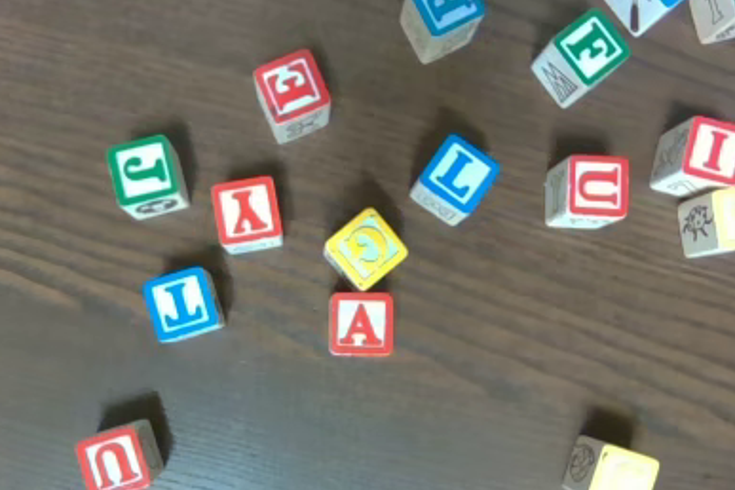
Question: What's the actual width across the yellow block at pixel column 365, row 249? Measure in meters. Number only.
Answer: 0.031

